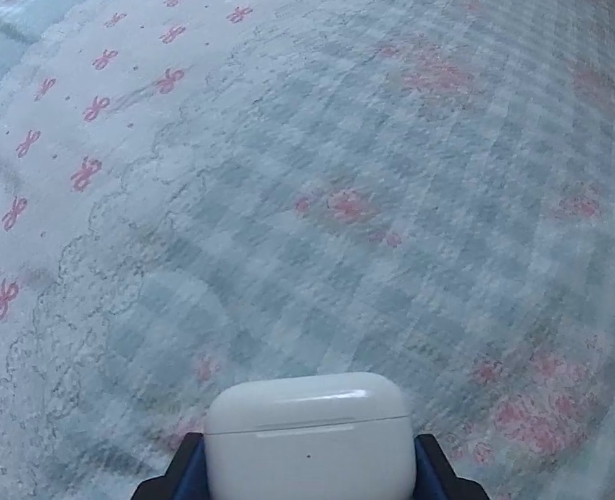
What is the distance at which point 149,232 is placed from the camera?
0.138 m

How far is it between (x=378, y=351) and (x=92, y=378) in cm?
9.4

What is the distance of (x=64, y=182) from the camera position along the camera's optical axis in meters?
0.148

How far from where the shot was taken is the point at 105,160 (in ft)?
0.500

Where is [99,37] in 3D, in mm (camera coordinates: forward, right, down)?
(190, -115, -130)

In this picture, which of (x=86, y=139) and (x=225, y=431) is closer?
(x=225, y=431)

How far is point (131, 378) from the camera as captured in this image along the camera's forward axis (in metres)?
0.116

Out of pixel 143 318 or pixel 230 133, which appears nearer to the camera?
pixel 143 318

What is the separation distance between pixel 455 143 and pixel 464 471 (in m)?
0.126

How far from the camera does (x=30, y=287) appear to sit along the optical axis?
0.129 meters

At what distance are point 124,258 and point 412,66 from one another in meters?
0.155

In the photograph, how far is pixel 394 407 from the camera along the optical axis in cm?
9.6

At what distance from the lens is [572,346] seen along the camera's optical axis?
0.402ft

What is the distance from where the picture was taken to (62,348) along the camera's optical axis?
0.392ft

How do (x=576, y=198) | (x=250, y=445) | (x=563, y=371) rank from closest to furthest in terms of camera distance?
(x=250, y=445) < (x=563, y=371) < (x=576, y=198)

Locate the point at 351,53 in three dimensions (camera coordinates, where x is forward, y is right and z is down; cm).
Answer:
(18.3, 2.1, -9.8)

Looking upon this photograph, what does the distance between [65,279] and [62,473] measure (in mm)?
69

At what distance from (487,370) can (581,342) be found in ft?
0.145

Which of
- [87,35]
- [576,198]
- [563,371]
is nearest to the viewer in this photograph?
[563,371]

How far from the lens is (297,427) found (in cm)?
9.3

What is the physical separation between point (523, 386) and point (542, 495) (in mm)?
38

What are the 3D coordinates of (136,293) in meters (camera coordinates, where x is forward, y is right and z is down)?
(0.129, -0.058, 0.013)

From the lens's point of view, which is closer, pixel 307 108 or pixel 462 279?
pixel 462 279
